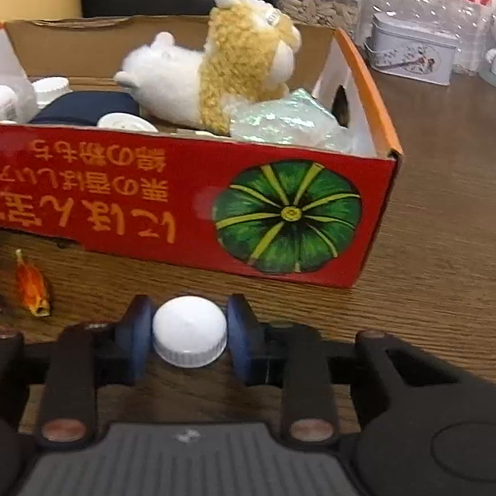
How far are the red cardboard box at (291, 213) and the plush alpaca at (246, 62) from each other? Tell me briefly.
roughly 0.110 m

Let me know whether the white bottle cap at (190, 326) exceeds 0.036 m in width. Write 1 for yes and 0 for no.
0

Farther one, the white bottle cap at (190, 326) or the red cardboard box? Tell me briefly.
The red cardboard box is further away.

